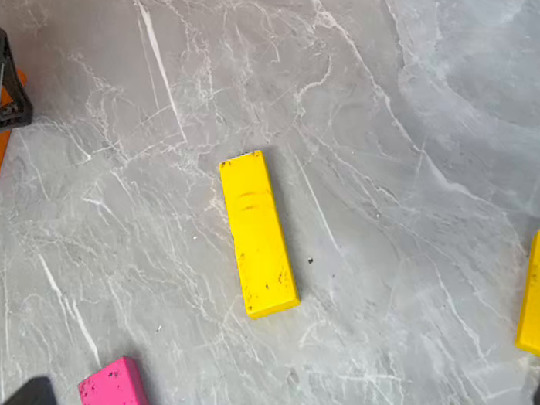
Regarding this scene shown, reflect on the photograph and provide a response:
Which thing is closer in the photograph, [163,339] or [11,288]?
[163,339]

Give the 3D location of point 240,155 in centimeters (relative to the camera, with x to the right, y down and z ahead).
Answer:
(-1.9, -3.2, 35.2)

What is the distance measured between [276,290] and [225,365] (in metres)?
0.049

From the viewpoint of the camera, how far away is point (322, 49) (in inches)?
14.52

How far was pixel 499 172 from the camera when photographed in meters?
0.316

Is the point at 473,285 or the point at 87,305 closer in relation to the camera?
the point at 473,285

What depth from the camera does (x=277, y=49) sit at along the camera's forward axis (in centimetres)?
37.6

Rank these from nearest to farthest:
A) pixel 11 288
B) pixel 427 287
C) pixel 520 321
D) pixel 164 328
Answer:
pixel 520 321 → pixel 427 287 → pixel 164 328 → pixel 11 288

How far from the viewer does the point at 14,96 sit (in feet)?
1.202

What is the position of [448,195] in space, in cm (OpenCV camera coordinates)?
(11.1, -0.6, 31.8)

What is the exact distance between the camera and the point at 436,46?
0.352 meters

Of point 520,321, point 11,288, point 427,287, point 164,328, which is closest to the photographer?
point 520,321

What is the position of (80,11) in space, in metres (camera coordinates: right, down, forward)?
(-0.157, -0.150, 0.423)

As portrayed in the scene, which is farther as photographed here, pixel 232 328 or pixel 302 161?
pixel 302 161

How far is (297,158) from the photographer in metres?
0.344

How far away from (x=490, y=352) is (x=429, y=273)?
0.158ft

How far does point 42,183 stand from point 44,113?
0.054 metres

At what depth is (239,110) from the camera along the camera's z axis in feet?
1.195

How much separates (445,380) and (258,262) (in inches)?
4.56

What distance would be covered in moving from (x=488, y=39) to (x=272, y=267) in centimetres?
21.2

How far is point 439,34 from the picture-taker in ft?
1.167

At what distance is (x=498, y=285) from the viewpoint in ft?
0.976

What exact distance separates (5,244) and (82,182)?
0.194 feet
